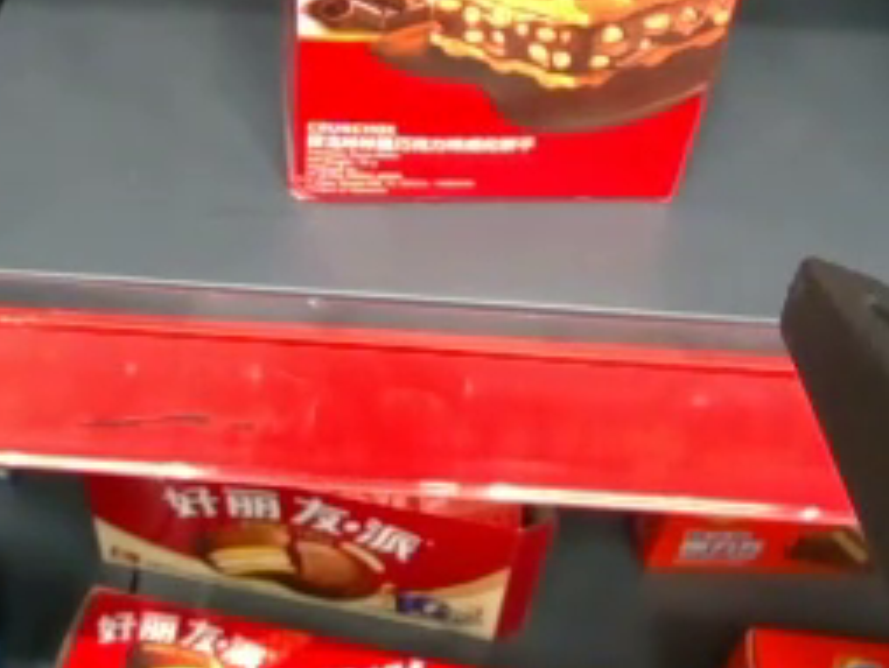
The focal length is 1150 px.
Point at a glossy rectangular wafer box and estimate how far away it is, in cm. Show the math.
Location: (425, 561)
Endpoints: (94, 530), (537, 574)
Span in the image = √((537 − 94)² + (574 − 530)²) = 445 px
Physical span ≈ 25.3 cm
Distance = focal length × physical span ÷ span in the image = 1150 × 25.3 ÷ 445 = 65.4 cm
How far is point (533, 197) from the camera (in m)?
0.303
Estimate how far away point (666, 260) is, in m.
0.289
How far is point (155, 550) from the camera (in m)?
0.675
